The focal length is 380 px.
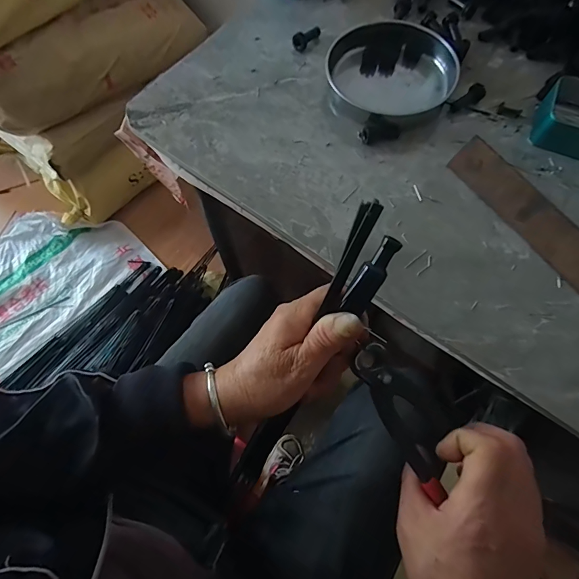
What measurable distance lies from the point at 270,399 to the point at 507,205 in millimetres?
299

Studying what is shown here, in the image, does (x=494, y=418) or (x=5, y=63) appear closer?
(x=5, y=63)

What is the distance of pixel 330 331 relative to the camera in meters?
0.244

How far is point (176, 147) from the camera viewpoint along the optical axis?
16.00 inches

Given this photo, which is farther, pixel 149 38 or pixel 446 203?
pixel 149 38

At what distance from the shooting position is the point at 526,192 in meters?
0.358

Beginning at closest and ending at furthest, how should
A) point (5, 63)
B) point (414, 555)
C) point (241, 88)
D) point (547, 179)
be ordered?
1. point (414, 555)
2. point (547, 179)
3. point (241, 88)
4. point (5, 63)

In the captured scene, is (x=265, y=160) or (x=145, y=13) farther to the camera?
(x=145, y=13)

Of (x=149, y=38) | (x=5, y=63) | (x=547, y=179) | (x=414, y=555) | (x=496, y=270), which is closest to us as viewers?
(x=414, y=555)

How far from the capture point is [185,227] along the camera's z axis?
1.242 meters

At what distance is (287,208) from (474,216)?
18.6 cm

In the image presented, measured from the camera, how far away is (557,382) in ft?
1.051

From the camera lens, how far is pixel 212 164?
15.68 inches

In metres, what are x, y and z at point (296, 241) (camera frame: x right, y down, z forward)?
(0.007, -0.047, 0.366)

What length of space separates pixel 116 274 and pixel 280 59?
96.9cm

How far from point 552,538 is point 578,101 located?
1.198m

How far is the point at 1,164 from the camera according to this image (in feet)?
4.678

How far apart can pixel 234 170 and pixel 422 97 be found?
0.235m

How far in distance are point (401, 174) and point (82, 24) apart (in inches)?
38.85

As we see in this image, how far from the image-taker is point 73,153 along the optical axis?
3.466 feet

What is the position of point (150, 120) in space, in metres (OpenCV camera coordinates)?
(-0.155, -0.188, 0.419)

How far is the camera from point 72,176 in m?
1.088

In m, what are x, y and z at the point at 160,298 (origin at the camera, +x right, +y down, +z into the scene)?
(-0.336, 0.024, 0.982)
